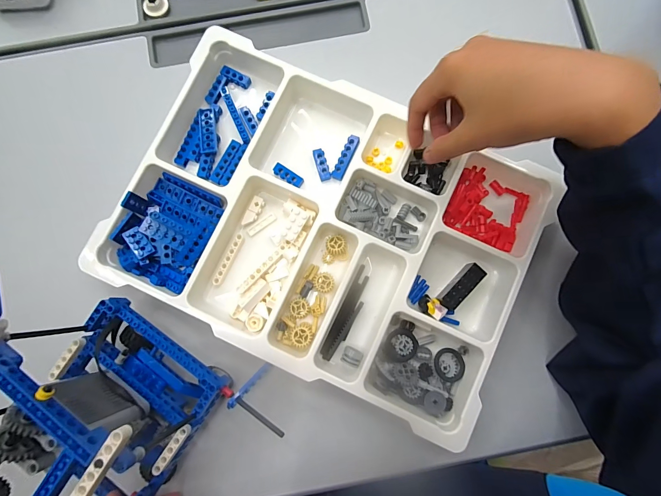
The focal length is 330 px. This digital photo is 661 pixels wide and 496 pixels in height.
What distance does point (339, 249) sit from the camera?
0.315 m

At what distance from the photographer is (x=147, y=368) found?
28.7cm

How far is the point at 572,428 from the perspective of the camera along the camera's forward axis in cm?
30.5

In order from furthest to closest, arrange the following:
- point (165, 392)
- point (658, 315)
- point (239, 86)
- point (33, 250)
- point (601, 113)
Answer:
point (33, 250)
point (239, 86)
point (165, 392)
point (658, 315)
point (601, 113)

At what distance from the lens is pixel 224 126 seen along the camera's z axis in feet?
1.124

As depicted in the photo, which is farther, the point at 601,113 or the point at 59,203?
the point at 59,203

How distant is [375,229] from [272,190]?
11.2 centimetres

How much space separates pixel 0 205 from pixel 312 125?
0.387m

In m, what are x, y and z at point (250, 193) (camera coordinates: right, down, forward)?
(-0.081, -0.056, 0.331)

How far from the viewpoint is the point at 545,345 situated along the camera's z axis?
32.1 centimetres

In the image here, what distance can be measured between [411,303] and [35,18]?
1.678 feet

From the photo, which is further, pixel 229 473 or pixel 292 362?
pixel 229 473

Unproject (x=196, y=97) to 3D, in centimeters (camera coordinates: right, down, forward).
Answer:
(-13.7, -15.5, 33.6)

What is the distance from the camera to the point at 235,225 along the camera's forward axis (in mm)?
331

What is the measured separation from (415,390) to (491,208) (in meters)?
0.194

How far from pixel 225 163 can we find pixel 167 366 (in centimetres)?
20.1

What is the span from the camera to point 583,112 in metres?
0.170

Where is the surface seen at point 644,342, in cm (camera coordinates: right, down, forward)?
(21.7, 6.5, 22.5)

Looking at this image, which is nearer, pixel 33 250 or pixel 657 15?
pixel 657 15

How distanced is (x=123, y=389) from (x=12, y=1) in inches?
16.53

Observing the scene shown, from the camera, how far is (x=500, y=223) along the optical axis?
0.326m

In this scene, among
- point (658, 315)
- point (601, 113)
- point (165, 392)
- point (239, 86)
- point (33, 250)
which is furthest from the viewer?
point (33, 250)

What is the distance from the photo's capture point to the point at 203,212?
322 millimetres
